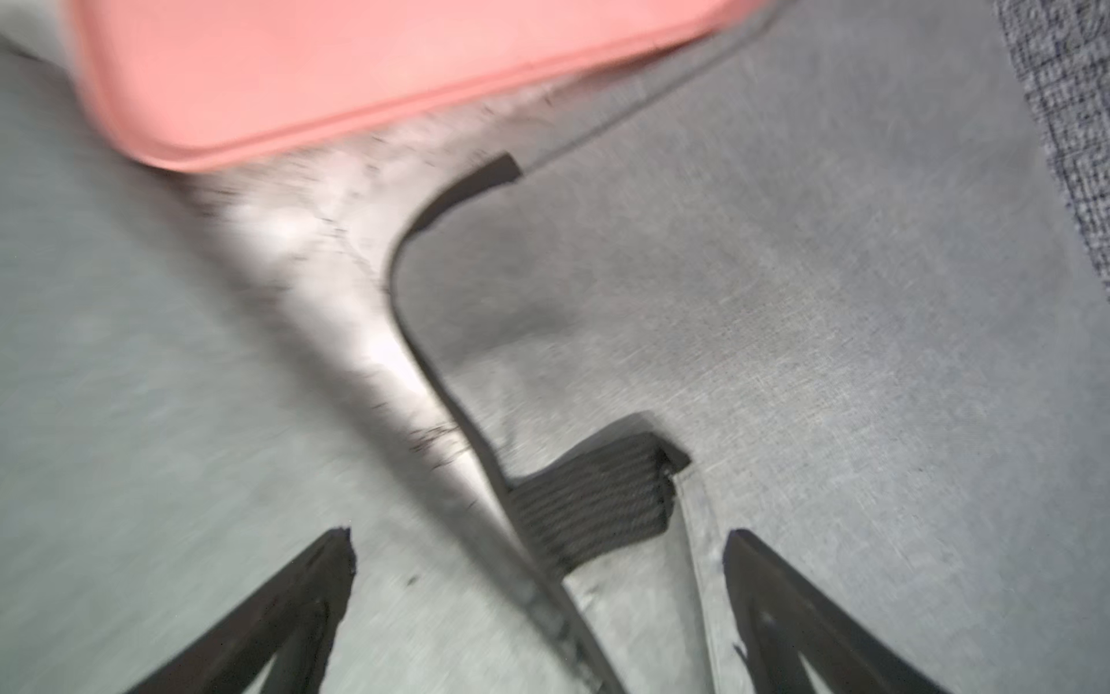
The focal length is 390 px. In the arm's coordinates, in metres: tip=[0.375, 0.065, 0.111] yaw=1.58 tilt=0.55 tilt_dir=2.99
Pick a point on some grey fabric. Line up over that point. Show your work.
Grey fabric: pixel (792, 264)
Where the gripper would land: (532, 484)
Gap right in the picture ≈ 0.108 m
Gap up in the picture ≈ 0.088 m
Picture right, in the arm's axes = (cos(yaw), sin(yaw)) = (cos(1.58), sin(1.58)) = (-0.009, 1.000)
Picture up, in the arm's axes = (-sin(yaw), cos(yaw)) = (-1.000, -0.009)
Move = gap right × picture right + gap up × picture up = 0.108 × (-0.009, 1.000) + 0.088 × (-1.000, -0.009) = (-0.089, 0.107) m
Goal = tip + move = (0.375, 0.065) + (-0.089, 0.107) = (0.286, 0.172) m
Length of the move = √((-0.089)² + 0.107²) = 0.139 m
Lined up to begin with (within 0.02 m)? 0.139 ≥ 0.02, so no
